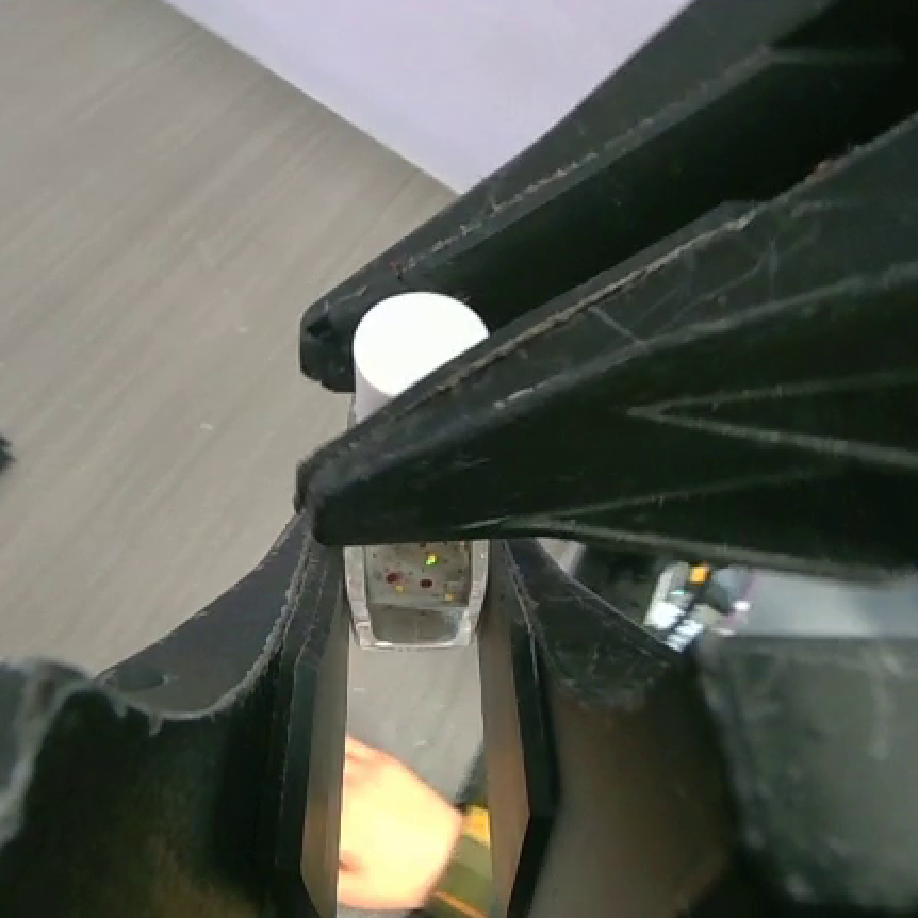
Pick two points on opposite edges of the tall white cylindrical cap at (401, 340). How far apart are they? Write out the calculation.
Physical size ≈ 1.5 cm
Edges: (355, 371), (459, 302)
Size in the image = √((459 - 355)² + (371 - 302)²) = 125 px
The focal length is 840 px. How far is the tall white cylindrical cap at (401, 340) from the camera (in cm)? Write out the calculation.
Distance = focal length × physical size / size in the image = 840 × 1.5 / 125 = 10.1 cm
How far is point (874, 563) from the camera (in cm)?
10.0
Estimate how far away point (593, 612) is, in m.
0.093
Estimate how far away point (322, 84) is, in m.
0.846
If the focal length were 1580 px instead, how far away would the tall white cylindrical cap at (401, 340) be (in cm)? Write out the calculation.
Distance = focal length × physical size / size in the image = 1580 × 1.5 / 125 = 19.0 cm
